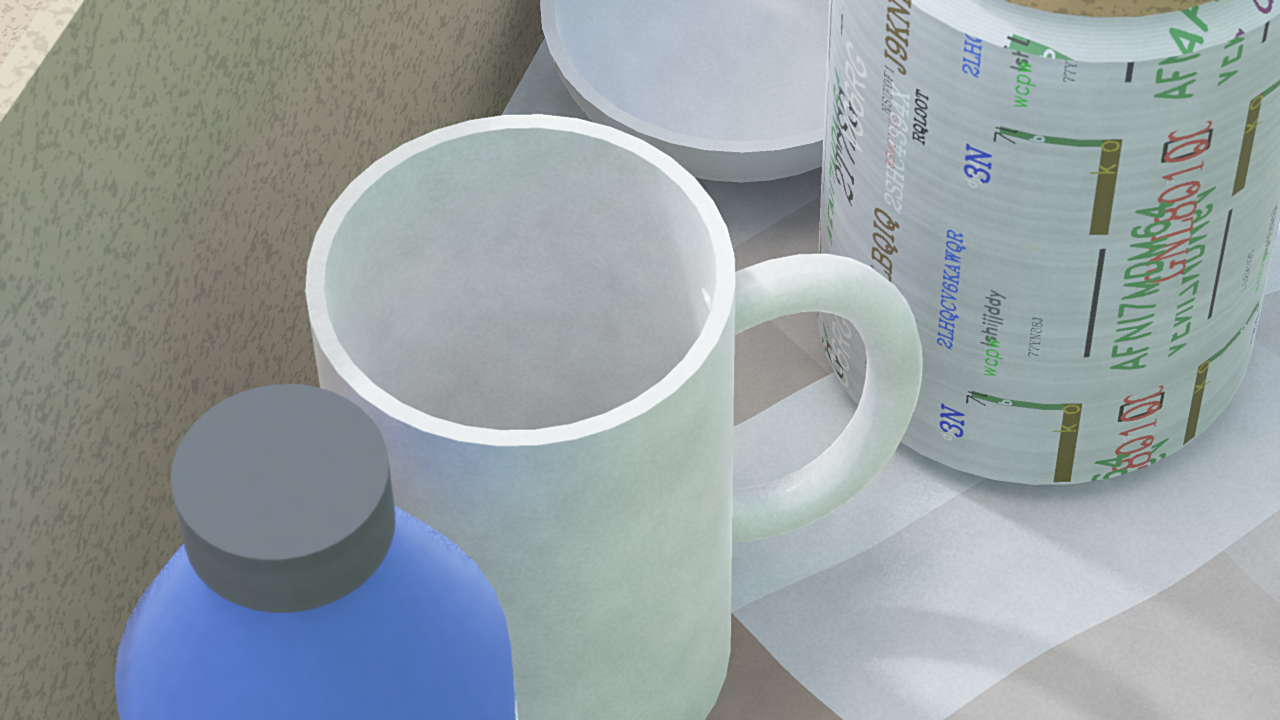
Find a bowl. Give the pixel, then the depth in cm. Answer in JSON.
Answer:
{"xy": [701, 78], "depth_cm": 70.4}

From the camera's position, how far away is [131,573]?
574mm

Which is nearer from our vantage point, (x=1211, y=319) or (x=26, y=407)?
(x=26, y=407)

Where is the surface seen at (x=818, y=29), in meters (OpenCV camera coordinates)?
(0.039, -0.072, 0.711)

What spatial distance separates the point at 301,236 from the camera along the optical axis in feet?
1.992

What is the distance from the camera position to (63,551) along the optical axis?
0.542 meters

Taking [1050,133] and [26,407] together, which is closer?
[26,407]

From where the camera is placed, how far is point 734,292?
0.532 meters

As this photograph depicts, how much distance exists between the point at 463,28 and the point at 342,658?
234 mm

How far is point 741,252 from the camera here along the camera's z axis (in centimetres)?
67.8

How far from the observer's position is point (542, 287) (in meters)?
0.587

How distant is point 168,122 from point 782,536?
16.3 cm

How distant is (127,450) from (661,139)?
0.151 meters

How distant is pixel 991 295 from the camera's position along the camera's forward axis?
23.28 inches

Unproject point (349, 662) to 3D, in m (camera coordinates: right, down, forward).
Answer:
(-0.041, 0.043, 0.457)

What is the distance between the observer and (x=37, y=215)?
1.625ft

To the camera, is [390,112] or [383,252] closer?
[383,252]

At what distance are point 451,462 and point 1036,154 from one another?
4.66 inches
